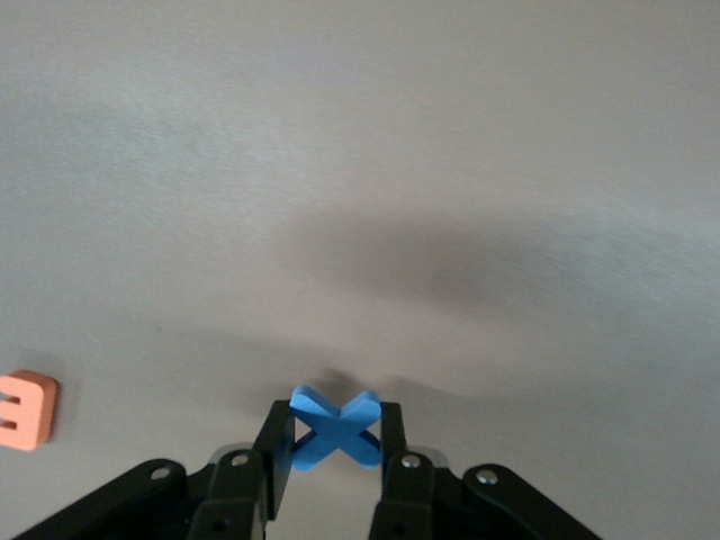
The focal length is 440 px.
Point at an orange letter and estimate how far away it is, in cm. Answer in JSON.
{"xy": [26, 411], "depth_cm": 18.2}
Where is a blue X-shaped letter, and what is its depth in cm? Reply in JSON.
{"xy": [339, 428], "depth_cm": 15.0}
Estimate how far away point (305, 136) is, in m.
0.17
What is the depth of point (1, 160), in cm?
17.4
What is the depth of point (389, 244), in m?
0.17
